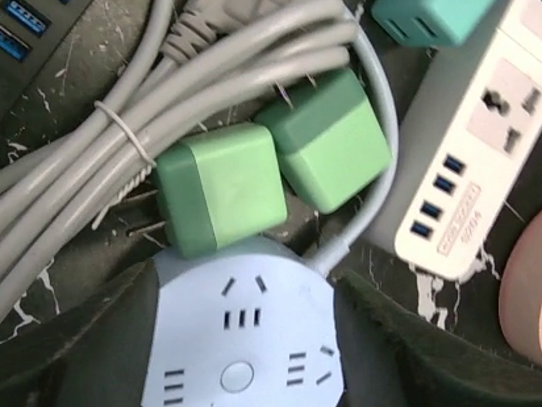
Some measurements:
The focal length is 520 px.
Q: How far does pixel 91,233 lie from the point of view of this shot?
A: ~20 cm
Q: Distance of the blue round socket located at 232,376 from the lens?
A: ~21 cm
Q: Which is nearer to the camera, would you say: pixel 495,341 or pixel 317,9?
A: pixel 317,9
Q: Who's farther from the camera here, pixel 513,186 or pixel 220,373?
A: pixel 513,186
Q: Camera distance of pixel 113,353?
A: ~10 cm
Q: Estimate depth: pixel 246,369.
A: ~21 cm
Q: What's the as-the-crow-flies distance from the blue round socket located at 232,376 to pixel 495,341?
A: ~18 cm
